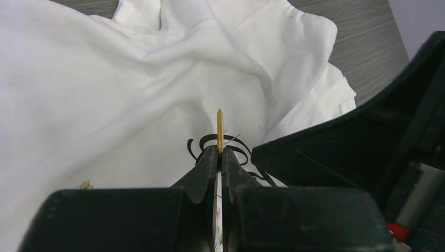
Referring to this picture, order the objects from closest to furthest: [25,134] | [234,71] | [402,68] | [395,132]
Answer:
[395,132], [25,134], [234,71], [402,68]

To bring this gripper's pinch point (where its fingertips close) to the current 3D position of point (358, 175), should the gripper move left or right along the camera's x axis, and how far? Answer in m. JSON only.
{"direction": "right", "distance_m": 0.076}

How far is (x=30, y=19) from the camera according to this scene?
14.4cm

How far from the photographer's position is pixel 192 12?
0.176m

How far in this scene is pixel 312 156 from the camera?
0.445 ft

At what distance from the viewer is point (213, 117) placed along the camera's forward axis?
0.636 feet

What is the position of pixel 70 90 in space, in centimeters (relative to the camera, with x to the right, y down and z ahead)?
(-10.1, -2.4, 15.0)

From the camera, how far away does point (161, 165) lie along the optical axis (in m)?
0.170

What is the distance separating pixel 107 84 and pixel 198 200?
130 mm

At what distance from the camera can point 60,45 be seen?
15.0 cm

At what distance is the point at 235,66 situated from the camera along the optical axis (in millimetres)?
196

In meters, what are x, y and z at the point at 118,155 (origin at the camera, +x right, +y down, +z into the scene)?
(-0.073, 0.020, 0.158)

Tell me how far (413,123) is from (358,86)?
240 millimetres

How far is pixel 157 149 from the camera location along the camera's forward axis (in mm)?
171

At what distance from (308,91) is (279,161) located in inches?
3.76

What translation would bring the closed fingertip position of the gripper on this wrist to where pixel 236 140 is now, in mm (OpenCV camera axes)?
(16, -6, 47)

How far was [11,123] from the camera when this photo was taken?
134 millimetres

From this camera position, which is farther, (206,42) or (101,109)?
(206,42)

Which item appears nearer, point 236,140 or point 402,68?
point 236,140

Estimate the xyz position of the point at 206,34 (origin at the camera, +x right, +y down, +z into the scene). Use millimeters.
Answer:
(-12, -72, 177)

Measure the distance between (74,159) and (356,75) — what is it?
33.0 centimetres

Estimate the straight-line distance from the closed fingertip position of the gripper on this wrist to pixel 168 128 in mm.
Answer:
50

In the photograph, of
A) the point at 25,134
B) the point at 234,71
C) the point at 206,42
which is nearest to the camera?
the point at 25,134

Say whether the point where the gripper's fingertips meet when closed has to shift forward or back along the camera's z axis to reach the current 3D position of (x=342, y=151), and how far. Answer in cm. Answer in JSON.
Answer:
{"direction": "back", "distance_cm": 2.6}

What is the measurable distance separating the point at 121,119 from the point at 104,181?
0.044 metres

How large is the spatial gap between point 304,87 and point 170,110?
0.127 meters

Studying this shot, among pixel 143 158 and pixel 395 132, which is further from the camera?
pixel 143 158
